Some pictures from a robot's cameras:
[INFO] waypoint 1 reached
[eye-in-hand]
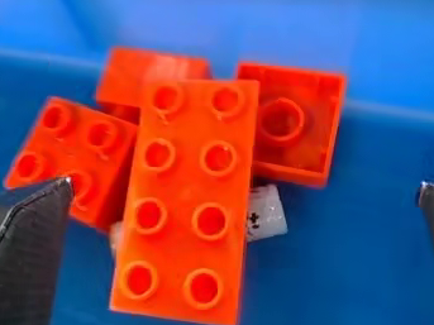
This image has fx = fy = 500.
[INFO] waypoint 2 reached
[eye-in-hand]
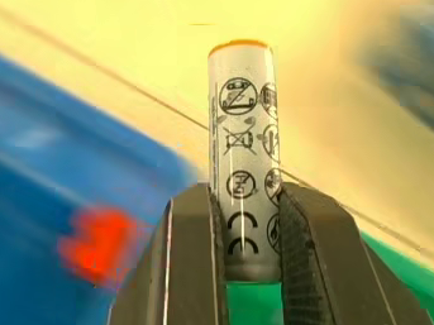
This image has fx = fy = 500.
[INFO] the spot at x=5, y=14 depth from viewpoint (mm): 296
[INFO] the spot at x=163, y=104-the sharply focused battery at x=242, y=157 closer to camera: sharply focused battery at x=242, y=157
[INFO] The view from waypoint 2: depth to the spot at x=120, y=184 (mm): 211
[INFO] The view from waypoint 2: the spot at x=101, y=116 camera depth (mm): 201
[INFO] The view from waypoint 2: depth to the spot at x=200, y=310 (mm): 61
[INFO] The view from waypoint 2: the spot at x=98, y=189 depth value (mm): 218
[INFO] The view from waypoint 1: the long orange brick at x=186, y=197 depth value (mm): 118
